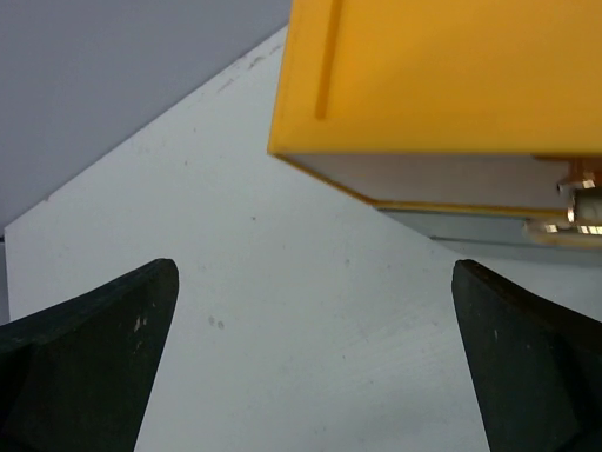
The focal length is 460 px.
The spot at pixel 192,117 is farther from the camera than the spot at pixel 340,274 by 12cm.
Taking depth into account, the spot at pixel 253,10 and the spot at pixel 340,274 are 25cm apart.
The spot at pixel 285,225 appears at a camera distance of 39cm.
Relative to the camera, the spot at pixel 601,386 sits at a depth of 7cm.
